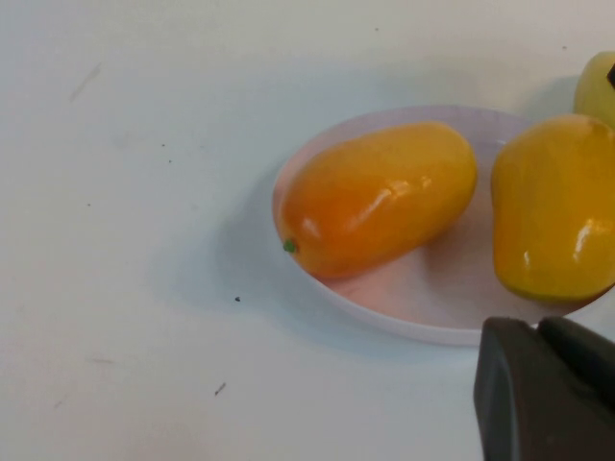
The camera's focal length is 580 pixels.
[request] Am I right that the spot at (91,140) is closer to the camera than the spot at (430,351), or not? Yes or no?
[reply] no
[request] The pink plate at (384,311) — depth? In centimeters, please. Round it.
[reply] 28 cm
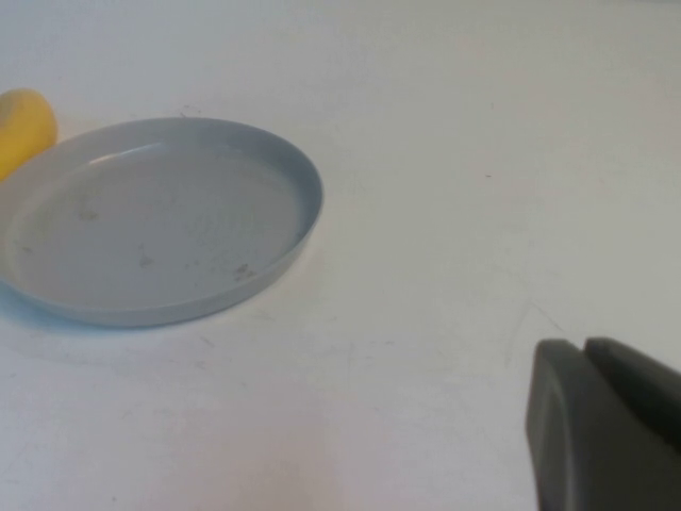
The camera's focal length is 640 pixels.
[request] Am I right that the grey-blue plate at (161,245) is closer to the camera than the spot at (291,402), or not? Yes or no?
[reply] no
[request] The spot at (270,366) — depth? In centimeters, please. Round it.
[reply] 30 cm
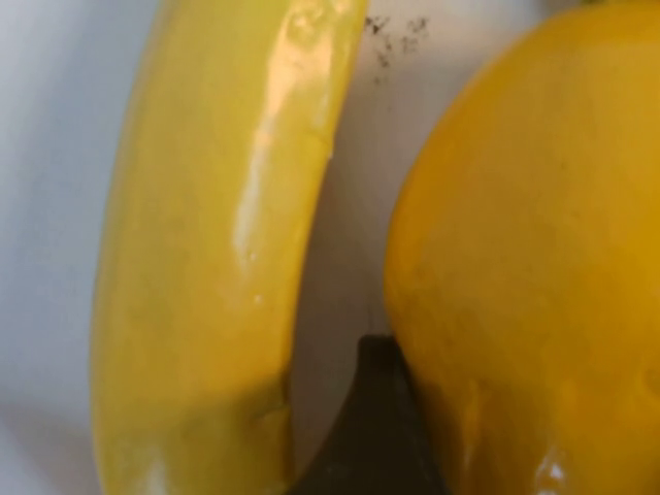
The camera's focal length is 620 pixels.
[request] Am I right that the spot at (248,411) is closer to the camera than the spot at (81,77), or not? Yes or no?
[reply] yes
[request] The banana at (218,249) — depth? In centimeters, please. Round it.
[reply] 10 cm
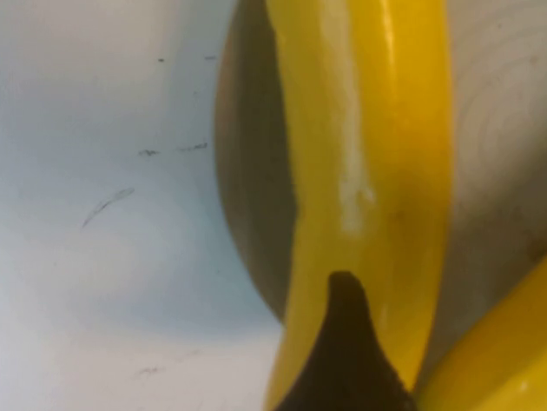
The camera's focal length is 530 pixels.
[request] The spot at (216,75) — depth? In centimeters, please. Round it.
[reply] 17 cm
